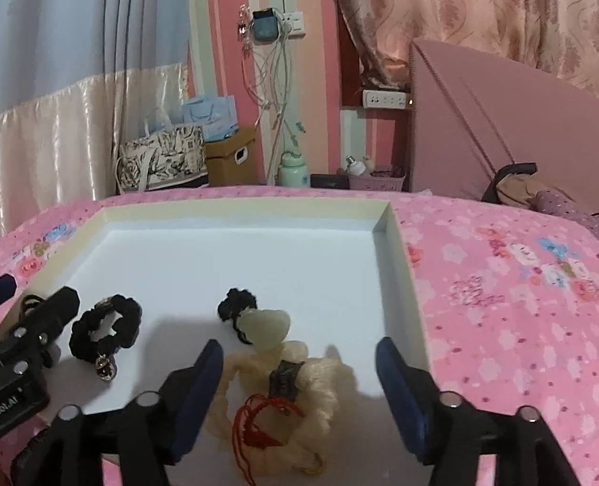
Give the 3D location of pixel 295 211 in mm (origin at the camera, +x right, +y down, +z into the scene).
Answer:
(-4, -30, 271)

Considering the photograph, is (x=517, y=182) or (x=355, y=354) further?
(x=517, y=182)

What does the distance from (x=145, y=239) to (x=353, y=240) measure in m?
0.22

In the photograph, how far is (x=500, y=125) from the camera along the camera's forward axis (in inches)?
28.43

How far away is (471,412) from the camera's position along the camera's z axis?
6.1 cm

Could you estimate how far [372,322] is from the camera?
0.609 ft

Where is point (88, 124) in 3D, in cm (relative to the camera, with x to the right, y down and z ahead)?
(-44.1, -26.1, 46.0)

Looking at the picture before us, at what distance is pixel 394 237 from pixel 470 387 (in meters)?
0.12

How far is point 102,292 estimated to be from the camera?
22.2 cm

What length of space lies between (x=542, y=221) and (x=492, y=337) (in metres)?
0.24

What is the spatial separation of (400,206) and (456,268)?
0.11 m

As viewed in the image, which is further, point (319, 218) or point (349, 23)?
point (349, 23)

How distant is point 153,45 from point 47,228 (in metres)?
0.73

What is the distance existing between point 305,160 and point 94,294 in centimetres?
89.9

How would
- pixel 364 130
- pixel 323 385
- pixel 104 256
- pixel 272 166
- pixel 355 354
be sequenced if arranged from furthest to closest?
pixel 272 166
pixel 364 130
pixel 104 256
pixel 355 354
pixel 323 385

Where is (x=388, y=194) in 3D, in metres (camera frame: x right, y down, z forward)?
(0.105, -0.058, 0.331)

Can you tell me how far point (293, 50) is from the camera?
2.670ft

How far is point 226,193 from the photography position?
0.35 metres

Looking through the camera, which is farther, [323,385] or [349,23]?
[349,23]

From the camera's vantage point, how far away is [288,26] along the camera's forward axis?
0.75 metres

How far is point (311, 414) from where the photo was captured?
11.1cm

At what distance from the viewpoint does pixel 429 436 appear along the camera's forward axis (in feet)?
0.19

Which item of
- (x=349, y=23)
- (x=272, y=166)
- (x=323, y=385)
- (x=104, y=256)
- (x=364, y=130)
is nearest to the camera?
(x=323, y=385)
